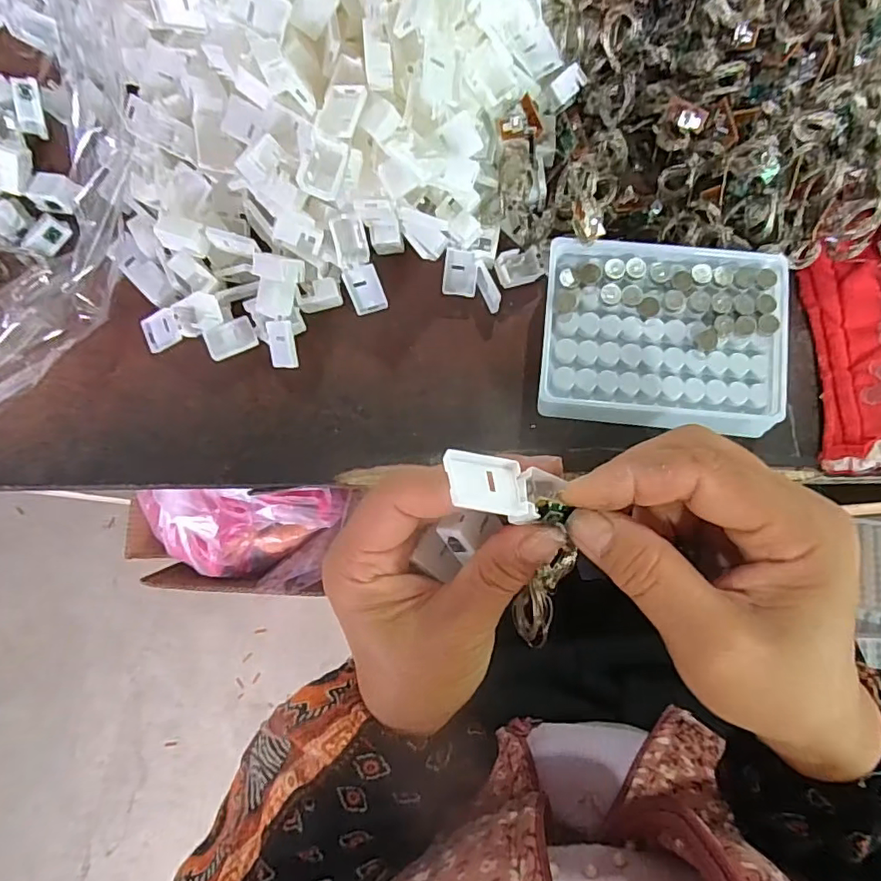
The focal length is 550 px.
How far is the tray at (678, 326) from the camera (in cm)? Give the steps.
Opposite edges: (542, 337), (788, 337)
Real size ≈ 14.0 cm
Size in the image = 788 - 542 = 246 px
Depth = focal length × real size / size in the image = 550 × 14.0 / 246 = 31.3 cm
